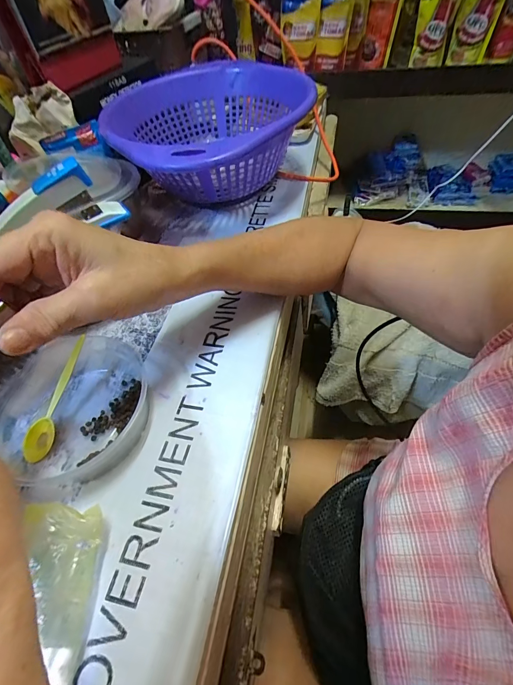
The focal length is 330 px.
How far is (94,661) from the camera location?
176 millimetres

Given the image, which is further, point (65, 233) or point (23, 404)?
point (23, 404)

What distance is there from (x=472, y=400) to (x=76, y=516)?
25.8cm

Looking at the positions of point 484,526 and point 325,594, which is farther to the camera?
point 325,594

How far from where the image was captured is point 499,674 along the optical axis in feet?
0.571

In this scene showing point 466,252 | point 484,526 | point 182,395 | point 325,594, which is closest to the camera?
point 484,526

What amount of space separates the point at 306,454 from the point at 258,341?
272 millimetres

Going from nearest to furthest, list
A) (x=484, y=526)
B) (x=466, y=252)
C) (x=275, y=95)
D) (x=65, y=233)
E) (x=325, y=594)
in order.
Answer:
(x=65, y=233)
(x=484, y=526)
(x=466, y=252)
(x=325, y=594)
(x=275, y=95)

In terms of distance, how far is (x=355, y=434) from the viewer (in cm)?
107.4

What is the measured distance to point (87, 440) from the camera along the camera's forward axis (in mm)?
250

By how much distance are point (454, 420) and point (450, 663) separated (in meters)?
0.141

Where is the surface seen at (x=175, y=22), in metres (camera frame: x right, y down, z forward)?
(-0.131, -0.521, 0.536)

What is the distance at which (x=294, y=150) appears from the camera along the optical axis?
0.528 m

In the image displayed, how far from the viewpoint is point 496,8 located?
0.561 m

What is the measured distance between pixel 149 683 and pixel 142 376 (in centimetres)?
19.1

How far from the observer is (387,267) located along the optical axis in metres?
0.277

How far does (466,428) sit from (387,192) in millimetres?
882

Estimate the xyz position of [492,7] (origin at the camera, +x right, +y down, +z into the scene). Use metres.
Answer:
(0.402, -0.570, 0.560)

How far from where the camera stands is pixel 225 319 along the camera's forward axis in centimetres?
32.1

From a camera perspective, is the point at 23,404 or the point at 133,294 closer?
the point at 133,294

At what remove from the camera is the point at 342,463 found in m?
0.488

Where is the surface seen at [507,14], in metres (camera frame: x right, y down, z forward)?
(0.443, -0.578, 0.580)

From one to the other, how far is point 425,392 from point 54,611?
73.6 centimetres
